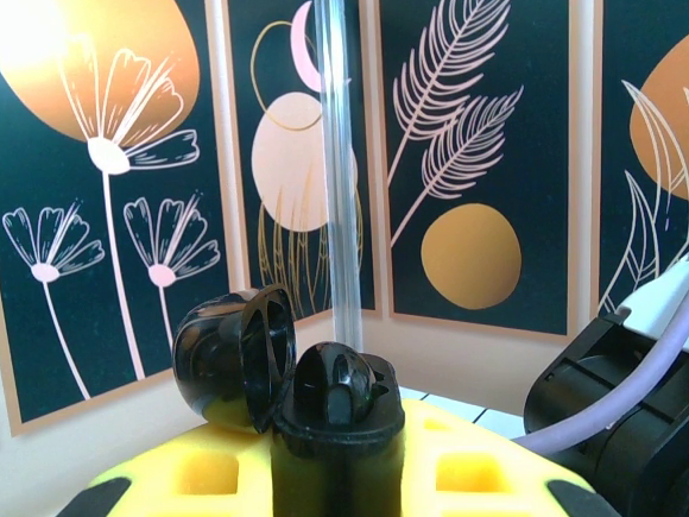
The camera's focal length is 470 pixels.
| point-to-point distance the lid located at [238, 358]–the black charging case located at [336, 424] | 0.7 inches |
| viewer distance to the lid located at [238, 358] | 2.7 inches |
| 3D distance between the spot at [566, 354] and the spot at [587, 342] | 0.4 inches |
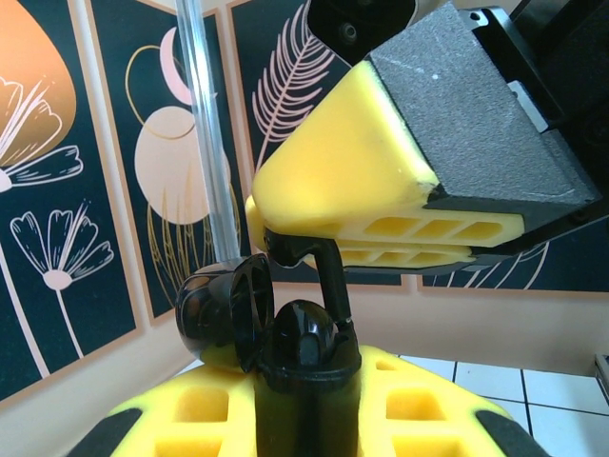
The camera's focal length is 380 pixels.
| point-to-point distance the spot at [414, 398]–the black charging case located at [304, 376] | 0.9 inches |
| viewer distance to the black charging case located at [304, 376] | 2.5 inches |
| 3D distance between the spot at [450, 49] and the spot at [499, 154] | 1.1 inches |
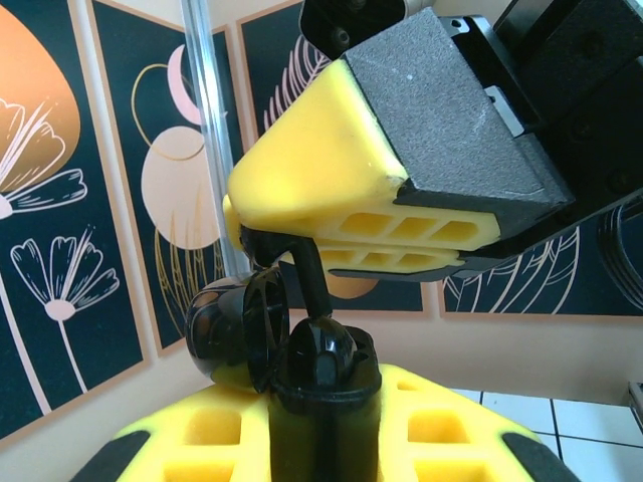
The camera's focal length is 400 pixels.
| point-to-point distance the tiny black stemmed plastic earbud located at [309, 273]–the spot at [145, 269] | 27.2 inches |
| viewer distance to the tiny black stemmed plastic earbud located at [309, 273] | 3.7 inches |
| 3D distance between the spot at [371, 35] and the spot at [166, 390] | 29.4 inches |
